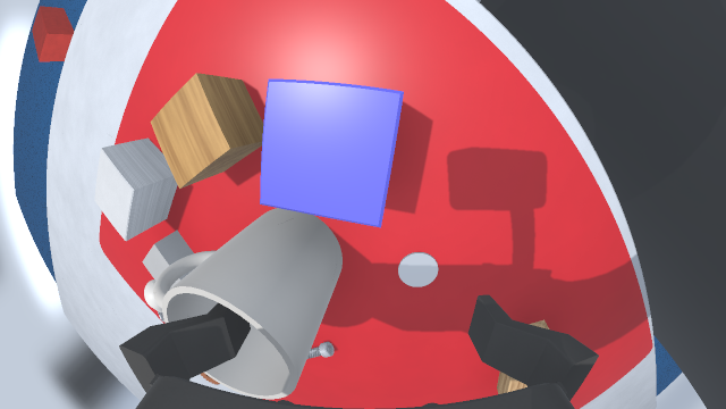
Input: Please report the distance between the lens and the point at (261, 32).
a: 5 inches
b: 2 inches
Output: a
Input: Along the viewing direction, how far away is the mug at (264, 291)?
a: 4 inches
b: 3 inches
Output: a
Input: How far is the cube at (208, 127) from where the picture was taken?
a: 4 inches
b: 7 inches
c: 3 inches
d: 10 inches
Output: a
Input: Using depth, how far is the cube at (208, 127) from the coin at (418, 269)?
a: 3 inches
b: 6 inches
c: 11 inches
d: 2 inches
Output: b
Input: Roughly how far is the bolt at (322, 350) from the mug at (264, 291) in the actual scene?
a: 3 inches
b: 5 inches
Output: b
Input: Who's closer to the camera, the bolt at (322, 350) or the block at (329, 149)?
a: the bolt
b: the block
Output: b
